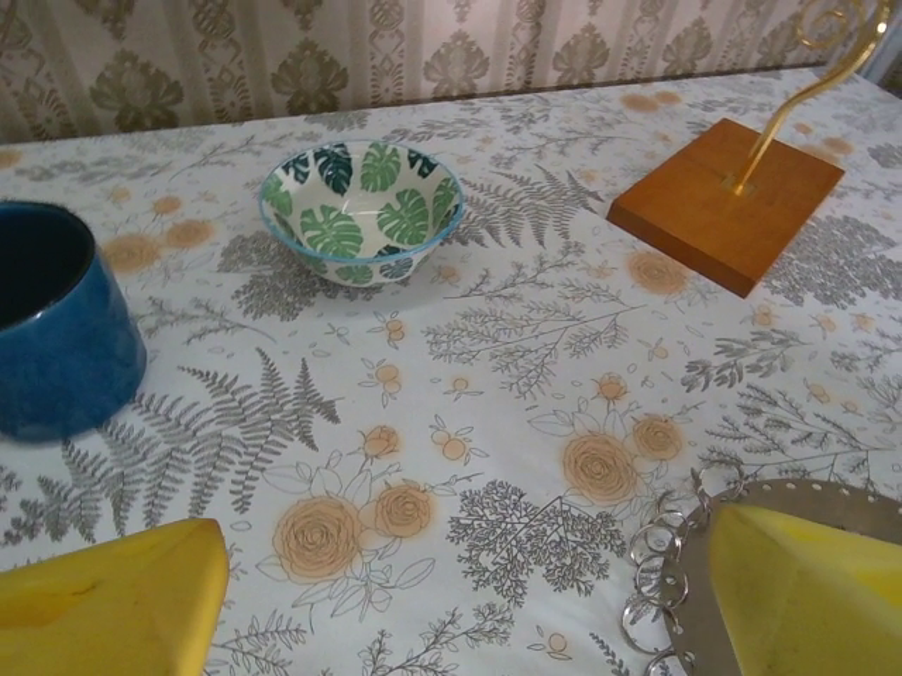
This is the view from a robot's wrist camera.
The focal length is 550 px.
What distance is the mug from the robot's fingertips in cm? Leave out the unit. 22.7
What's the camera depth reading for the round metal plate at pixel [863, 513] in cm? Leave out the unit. 28.8
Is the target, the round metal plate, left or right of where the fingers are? right
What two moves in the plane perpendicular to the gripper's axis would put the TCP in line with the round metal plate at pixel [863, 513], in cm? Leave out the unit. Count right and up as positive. 21.3, -13.7
